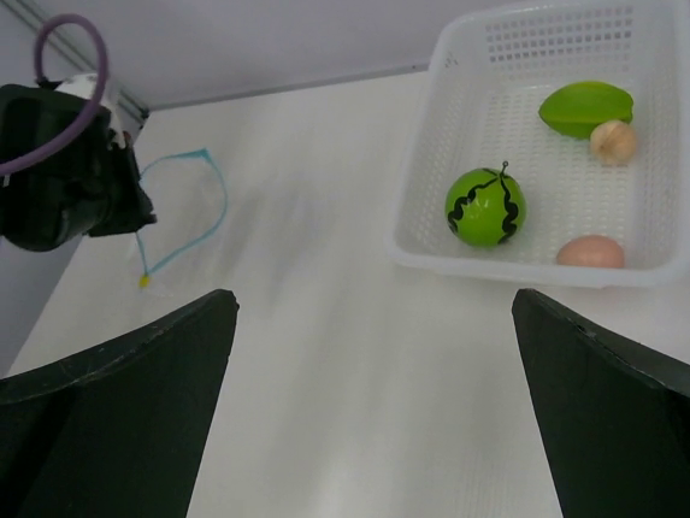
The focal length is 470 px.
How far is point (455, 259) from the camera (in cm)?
41.6
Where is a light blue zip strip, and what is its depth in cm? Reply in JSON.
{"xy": [201, 153], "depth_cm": 81.1}
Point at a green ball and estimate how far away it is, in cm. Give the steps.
Position in the image: (485, 207)
Opposite edges: (447, 220), (522, 194)
Size in the image = sqrt((522 - 447)^2 + (220 - 194)^2) = 79 px
Physical size ≈ 7.8 cm
Depth = focal length * physical size / size in the image = 470 * 7.8 / 79 = 46.4 cm
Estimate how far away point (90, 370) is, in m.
0.08
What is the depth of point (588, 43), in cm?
55.6
